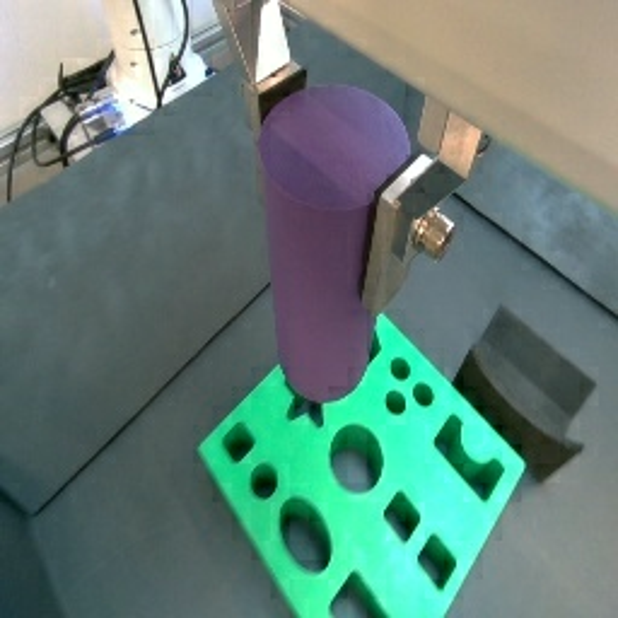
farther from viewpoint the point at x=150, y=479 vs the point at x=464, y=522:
The point at x=150, y=479
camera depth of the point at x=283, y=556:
12.9 in
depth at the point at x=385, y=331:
17.1 in
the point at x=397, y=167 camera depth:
4.6 in
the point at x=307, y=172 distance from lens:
4.6 in
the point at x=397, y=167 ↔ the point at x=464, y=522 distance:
12.2 in
